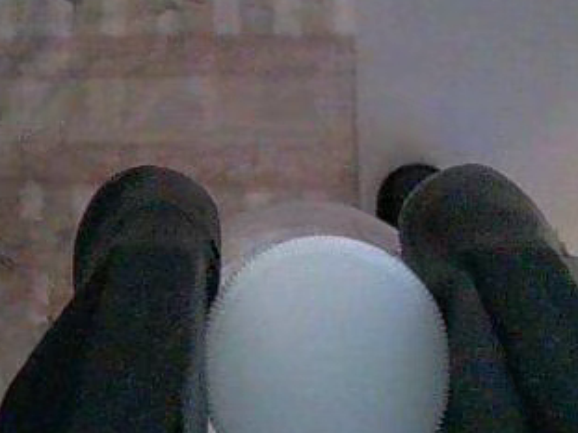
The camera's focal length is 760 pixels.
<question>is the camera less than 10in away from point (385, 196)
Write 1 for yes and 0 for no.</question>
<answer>0</answer>
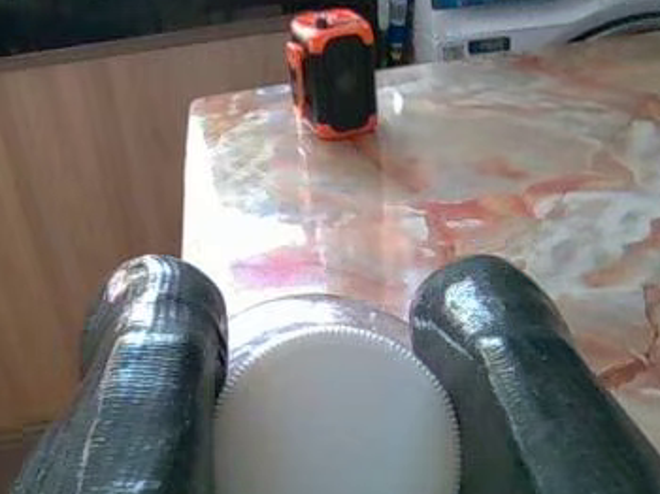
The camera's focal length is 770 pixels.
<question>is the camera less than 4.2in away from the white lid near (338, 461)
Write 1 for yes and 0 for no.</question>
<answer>1</answer>
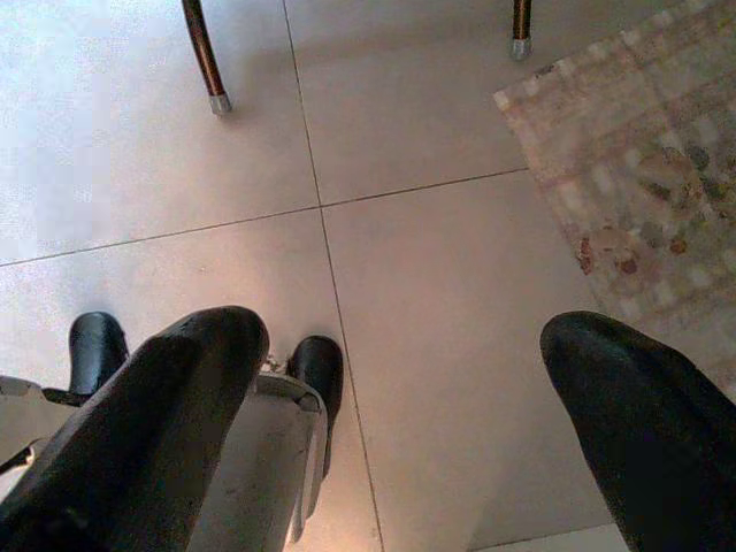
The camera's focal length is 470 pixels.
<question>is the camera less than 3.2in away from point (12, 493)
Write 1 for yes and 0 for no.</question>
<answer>1</answer>
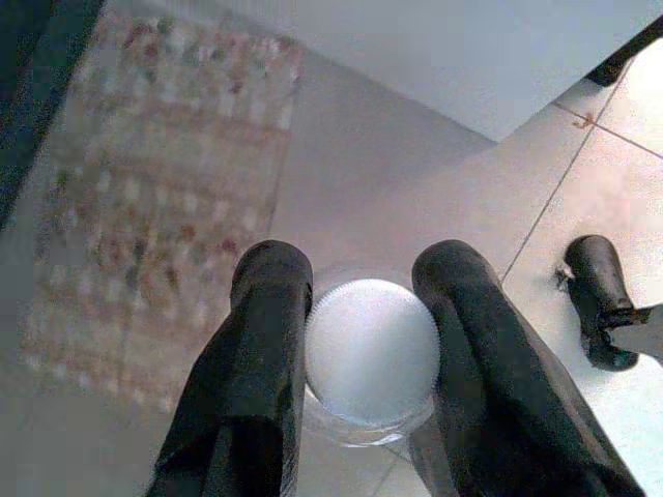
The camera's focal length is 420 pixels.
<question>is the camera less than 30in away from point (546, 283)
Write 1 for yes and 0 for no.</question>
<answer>1</answer>
